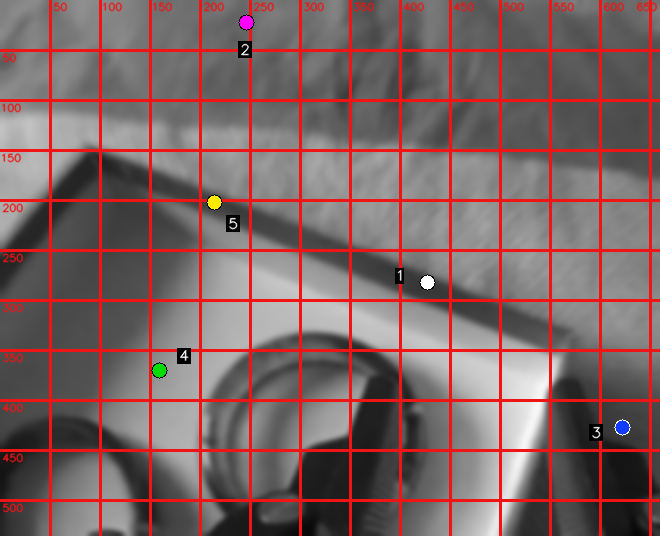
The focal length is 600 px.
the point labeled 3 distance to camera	0.181 m
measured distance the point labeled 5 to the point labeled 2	0.176 m
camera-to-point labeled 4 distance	0.220 m
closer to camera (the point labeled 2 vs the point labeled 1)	The point labeled 1
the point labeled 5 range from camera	0.216 m
